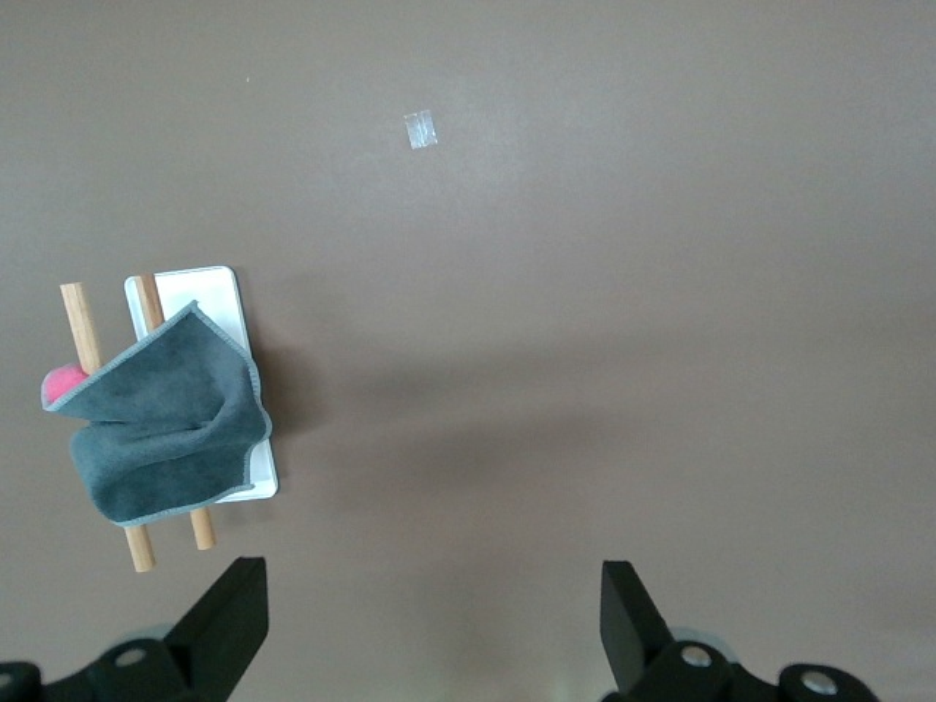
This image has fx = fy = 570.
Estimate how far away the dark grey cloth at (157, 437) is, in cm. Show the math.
Actual size ~ 15.1 cm
Endpoints: (86, 486), (256, 371)
Size in pixels = sqrt((256 - 86)**2 + (486 - 371)**2) = 205 px
Distance from the camera = focal length * actual size / size in pixels = 570 * 15.1 / 205 = 42.0 cm
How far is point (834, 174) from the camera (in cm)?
51.0
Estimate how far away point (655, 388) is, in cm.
55.4
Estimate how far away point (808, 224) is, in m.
0.520
